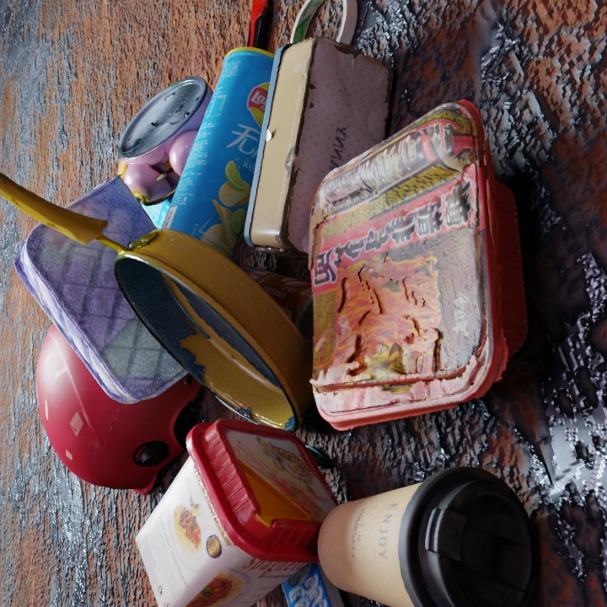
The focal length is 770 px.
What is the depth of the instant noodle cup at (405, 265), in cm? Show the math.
Opposite edges: (428, 111), (428, 413)
True size across the view ≈ 19.8 cm
Size in pixels = 413 - 111 = 302 px
Distance = focal length × true size / size in pixels = 770 × 19.8 / 302 = 50.5 cm
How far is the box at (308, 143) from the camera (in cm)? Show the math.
Opposite edges: (339, 42), (302, 254)
True size across the view ≈ 17.1 cm
Size in pixels = √((339 - 302)² + (254 - 42)²) = 215 px
Distance = focal length × true size / size in pixels = 770 × 17.1 / 215 = 61.2 cm
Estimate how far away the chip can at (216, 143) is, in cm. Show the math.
Opposite edges: (267, 51), (197, 238)
True size across the view ≈ 18.2 cm
Size in pixels = √((267 - 197)² + (238 - 51)²) = 200 px
Distance = focal length × true size / size in pixels = 770 × 18.2 / 200 = 70.1 cm
